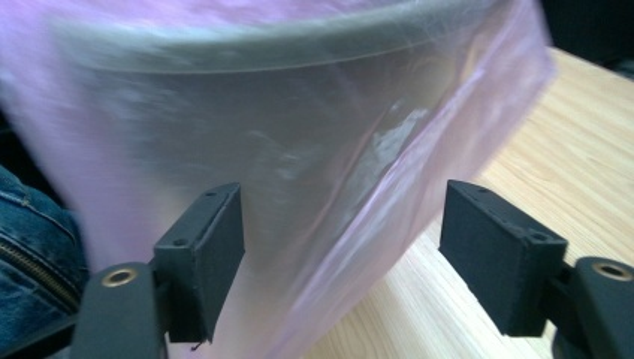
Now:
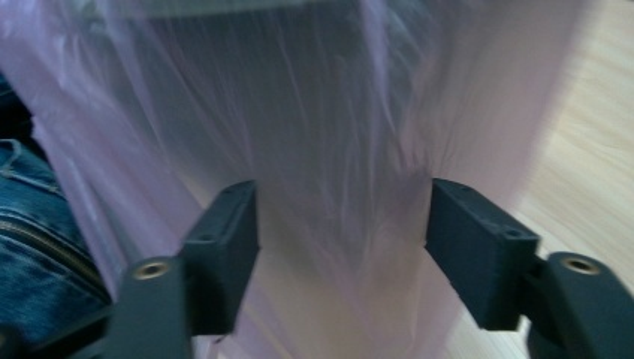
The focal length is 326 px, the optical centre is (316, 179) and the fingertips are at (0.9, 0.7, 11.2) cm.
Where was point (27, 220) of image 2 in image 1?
[1, 234]
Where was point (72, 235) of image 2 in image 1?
[42, 249]
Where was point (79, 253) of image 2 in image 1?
[48, 267]
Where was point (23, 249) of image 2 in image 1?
out of view
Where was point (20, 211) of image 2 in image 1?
out of view
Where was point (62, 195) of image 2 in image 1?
[34, 209]
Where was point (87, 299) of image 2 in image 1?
[53, 314]
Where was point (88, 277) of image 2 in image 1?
[57, 292]
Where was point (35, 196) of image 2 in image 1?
[6, 210]
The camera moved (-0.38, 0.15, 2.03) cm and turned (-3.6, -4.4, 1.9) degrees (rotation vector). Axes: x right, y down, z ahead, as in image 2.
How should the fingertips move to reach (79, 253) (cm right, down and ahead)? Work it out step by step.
In image 1: (48, 267)
Lens distortion: small
Without the rotation = (48, 267) rotated by (3.6, 4.4, -1.9) degrees = (94, 249)
Disparity in x = 94 − 79 = 15 px
Pixels from centre = 94 − 316 = -222 px
Depth = (focal length × move right − pixels from centre × move ahead) ÷ disparity = (326 × (-0.38) − (-222) × 2.03) ÷ 15 = (-123.88 − (-450.66)) ÷ 15 = 326.78 ÷ 15 = 21.8 cm
Right of the camera ≈ -16.0 cm
Down from the camera ≈ 5.0 cm
From the fingertips = (right, down, depth) − fingertips = (-16.0, 5.0, 21.8) − (0.9, 0.7, 11.2) = (-16.9, 4.3, 10.6) cm
Between the fingers? no
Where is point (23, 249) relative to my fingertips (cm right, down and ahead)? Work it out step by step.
In image 1: out of view, so can't triangulate
Depth ≈ 18.6 cm
Right of the camera ≈ -16.9 cm
Down from the camera ≈ 4.0 cm
From the fingertips = (right, down, depth) − fingertips = (-16.9, 4.0, 18.6) − (0.9, 0.7, 11.2) = (-17.8, 3.3, 7.4) cm
Between the fingers? no
